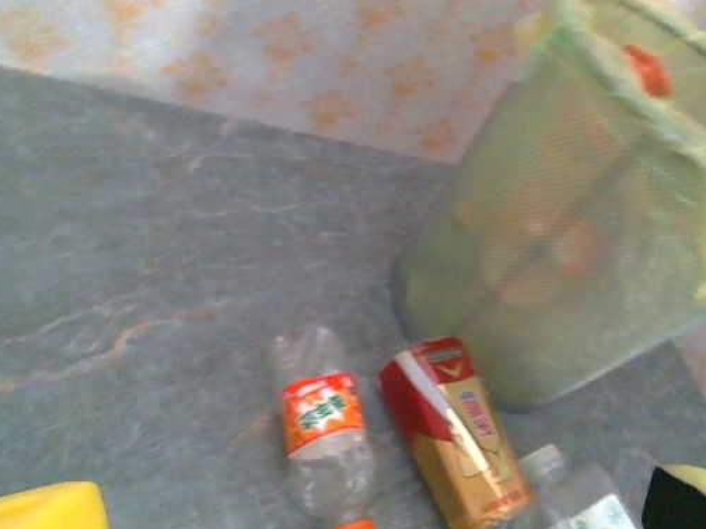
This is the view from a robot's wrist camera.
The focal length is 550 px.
Let me know the depth of the bin at [597, 206]. Tell me briefly.
About 33.3 cm from the camera.
What depth does the camera see the red-and-gold bottle at [457, 438] at? Tell me briefly.
Estimated at 38.3 cm.
Report the point-to-point distance between pixel [667, 233] and the bin at [597, 206]. Tell me briefly.
Best guess: 4.2 cm.
How much more distant than pixel [530, 206] is pixel [434, 147]? Tell me briefly.
Close to 32.6 cm.
Which object lies further away from the lens, pixel [20, 526] or pixel [563, 81]? Tell me briefly.
pixel [563, 81]
